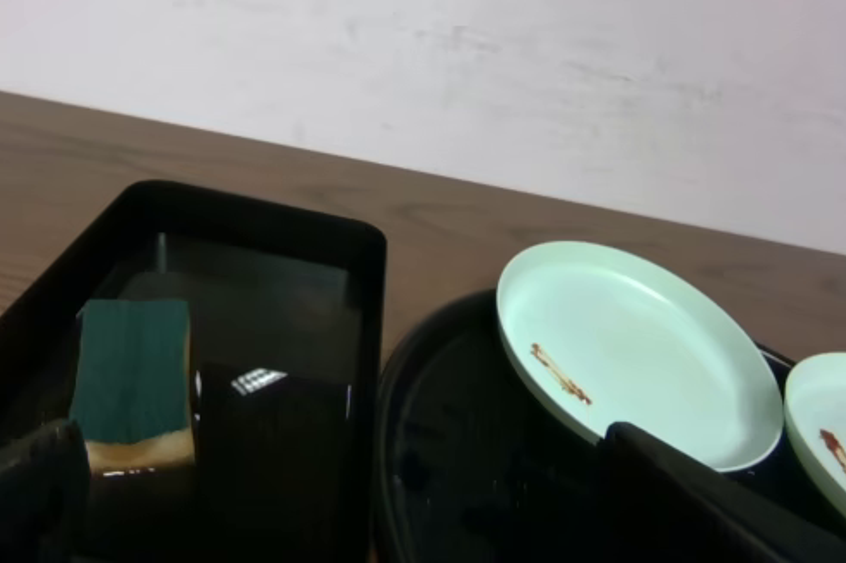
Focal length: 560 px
What lateral direction should the gripper take to approach the sponge? left
Is the plate near x=631, y=350 to the left or right of the gripper in the image? right
To reach the plate near x=631, y=350, which is stationary, would the sponge move closer to the camera or farther from the camera? farther
